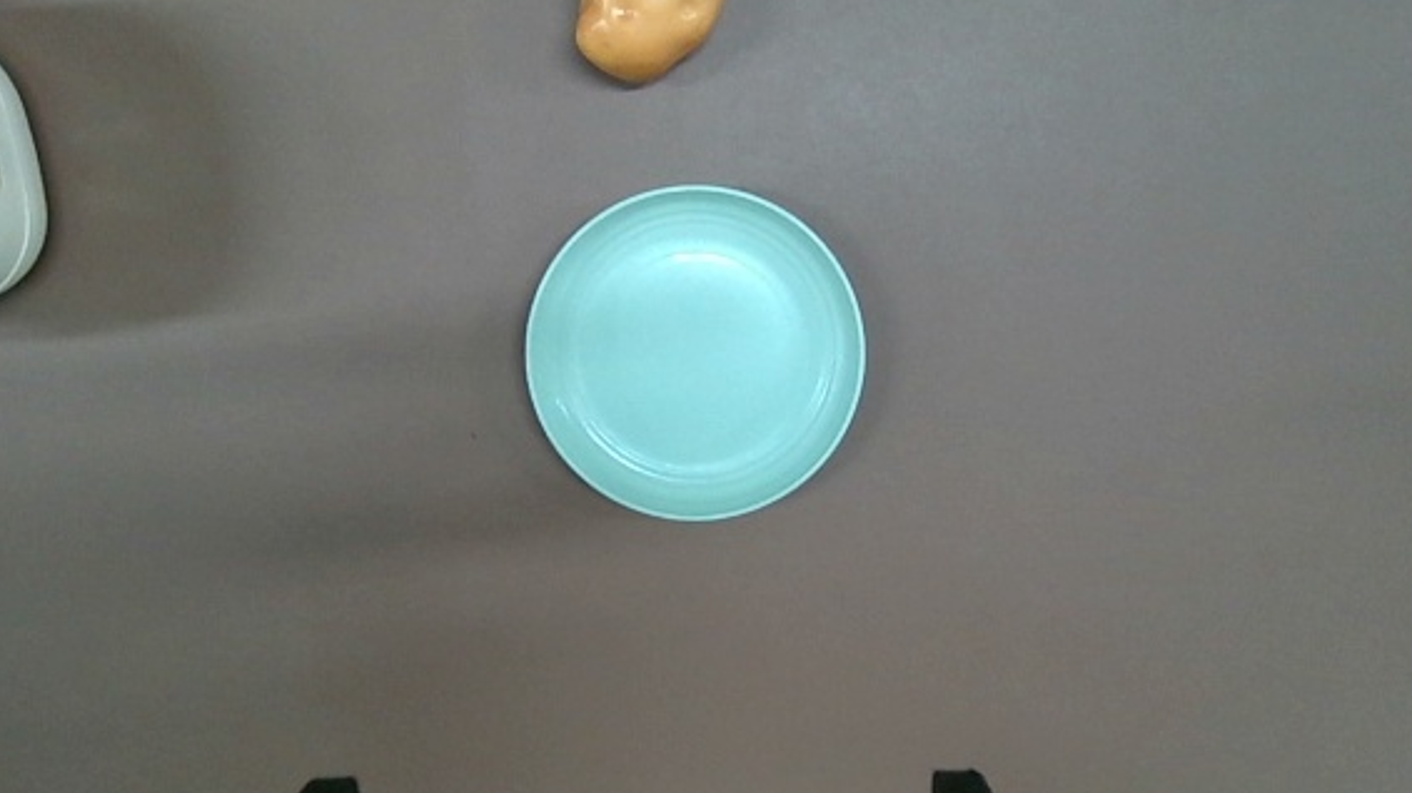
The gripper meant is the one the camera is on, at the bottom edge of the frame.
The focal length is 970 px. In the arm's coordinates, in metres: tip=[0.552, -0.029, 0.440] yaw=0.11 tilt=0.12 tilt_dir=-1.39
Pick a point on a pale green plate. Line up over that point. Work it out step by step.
Pale green plate: at (697, 345)
Going straight down, the gripper lands at: (696, 346)
Offset right in the picture: about 0.001 m
Offset up in the picture: about 0.001 m
Picture right, in the arm's axes = (cos(yaw), sin(yaw)) = (cos(0.11), sin(0.11)) = (0.994, 0.110)
Picture up, in the arm's axes = (-sin(yaw), cos(yaw)) = (-0.110, 0.994)
Move = offset right * picture right + offset up * picture up = 0.001 * (0.994, 0.110) + 0.001 * (-0.110, 0.994) = (0.001, 0.001) m
Goal = tip + move = (0.552, -0.029) + (0.001, 0.001) = (0.553, -0.028) m
Distance to move = sqrt(0.001^2 + 0.001^2) = 0.001 m
Lined up already (within 0.02 m)? 0.001 < 0.02, so yes
